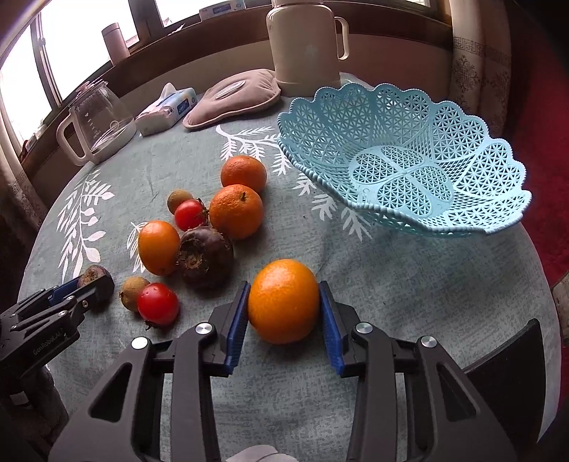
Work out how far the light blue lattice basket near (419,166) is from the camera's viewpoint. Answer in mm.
about 177 mm
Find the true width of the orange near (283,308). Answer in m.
about 0.034 m
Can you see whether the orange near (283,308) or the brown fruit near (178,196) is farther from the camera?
the brown fruit
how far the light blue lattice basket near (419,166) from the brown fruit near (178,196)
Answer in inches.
about 9.0 in
